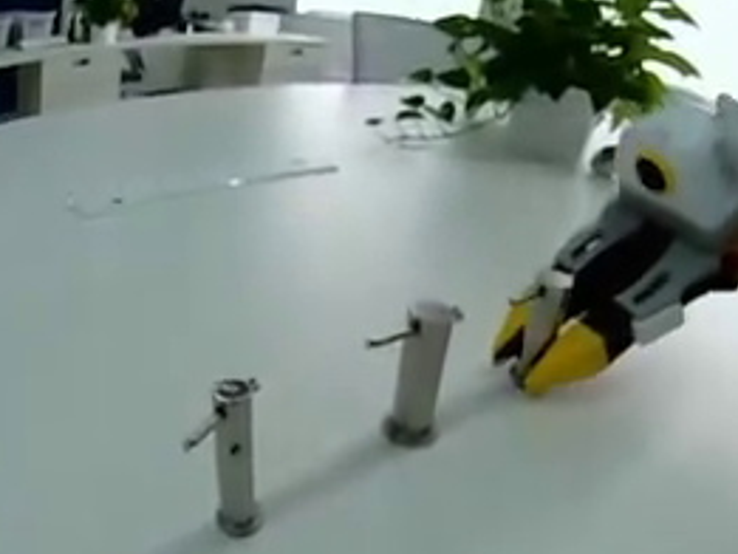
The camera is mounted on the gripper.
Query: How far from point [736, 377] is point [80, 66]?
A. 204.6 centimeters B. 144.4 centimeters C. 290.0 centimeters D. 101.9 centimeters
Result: C
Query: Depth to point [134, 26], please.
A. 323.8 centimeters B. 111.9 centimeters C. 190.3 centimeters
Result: A
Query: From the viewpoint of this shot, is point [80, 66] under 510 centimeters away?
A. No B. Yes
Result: B
